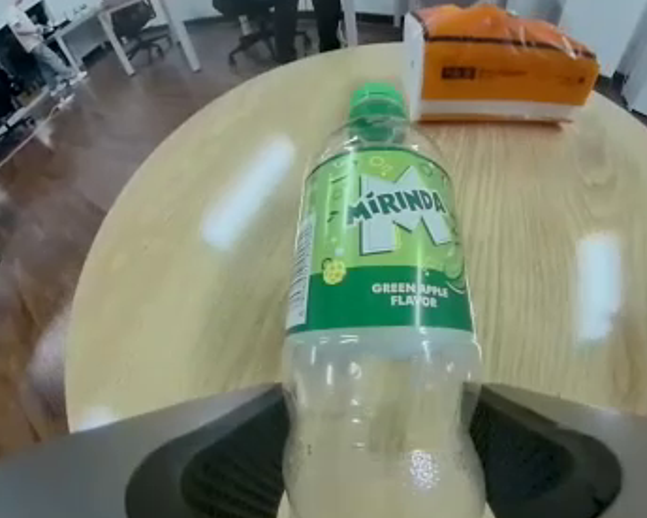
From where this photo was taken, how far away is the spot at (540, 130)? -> It's about 18.5 centimetres away.
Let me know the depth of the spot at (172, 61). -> Estimated at 234.0 centimetres.
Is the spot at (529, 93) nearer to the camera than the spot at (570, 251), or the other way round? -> That would be the spot at (570, 251).
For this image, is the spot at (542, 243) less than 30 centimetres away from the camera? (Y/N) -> Y
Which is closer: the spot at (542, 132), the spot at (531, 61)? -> The spot at (531, 61), it seems.
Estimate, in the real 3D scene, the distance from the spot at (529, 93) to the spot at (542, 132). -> Approximately 4.1 centimetres.
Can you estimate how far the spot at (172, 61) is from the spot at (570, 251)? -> The distance is about 336.7 centimetres.
